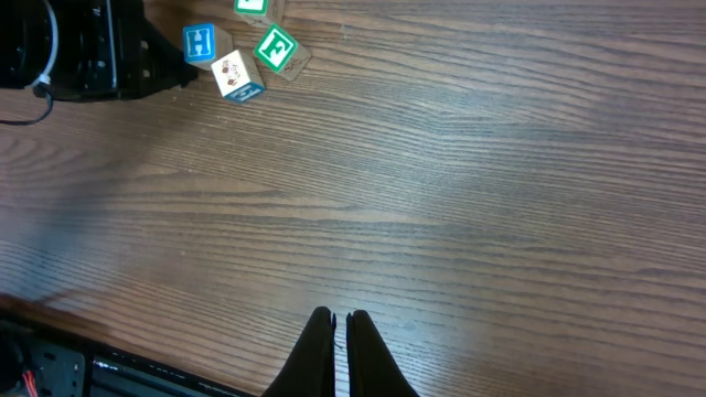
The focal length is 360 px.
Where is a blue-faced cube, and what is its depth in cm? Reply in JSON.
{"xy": [206, 39], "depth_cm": 30.1}
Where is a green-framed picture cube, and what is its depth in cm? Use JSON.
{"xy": [282, 54], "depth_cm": 28.9}
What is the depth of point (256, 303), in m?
0.343
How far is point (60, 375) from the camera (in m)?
0.380
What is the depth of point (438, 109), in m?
0.292
